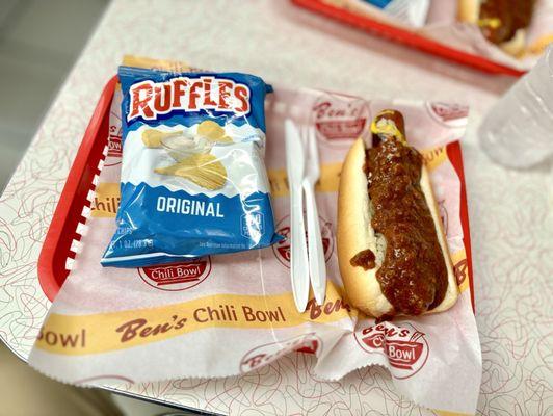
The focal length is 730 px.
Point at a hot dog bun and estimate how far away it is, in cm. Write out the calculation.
Position in the image: (366, 238)
Endpoints: (347, 155), (393, 313)
Apparent span = √((393 − 347)² + (313 − 155)²) = 165 px
Actual span ≈ 14.0 cm
Depth = focal length × actual span ÷ apparent span = 730 × 14.0 ÷ 165 = 61.9 cm
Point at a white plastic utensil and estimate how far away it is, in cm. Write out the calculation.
Position in the image: (296, 214)
Endpoints: (288, 119), (300, 310)
Apparent span = √((300 − 288)² + (310 − 119)²) = 191 px
Actual span ≈ 16.8 cm
Depth = focal length × actual span ÷ apparent span = 730 × 16.8 ÷ 191 = 64.2 cm
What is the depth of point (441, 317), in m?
0.613
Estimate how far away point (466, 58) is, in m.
0.783
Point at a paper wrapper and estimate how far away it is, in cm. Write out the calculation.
Position in the image: (260, 287)
Endpoints: (45, 325), (463, 247)
Apparent span = √((463 − 45)² + (325 − 247)²) = 425 px
Actual span ≈ 33.6 cm
Depth = focal length × actual span ÷ apparent span = 730 × 33.6 ÷ 425 = 57.7 cm
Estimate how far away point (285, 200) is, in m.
0.671
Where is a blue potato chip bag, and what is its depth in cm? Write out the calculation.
Position in the image: (190, 166)
Endpoints: (178, 260), (203, 73)
Apparent span = √((203 − 178)² + (260 − 73)²) = 189 px
Actual span ≈ 15.6 cm
Depth = focal length × actual span ÷ apparent span = 730 × 15.6 ÷ 189 = 60.3 cm
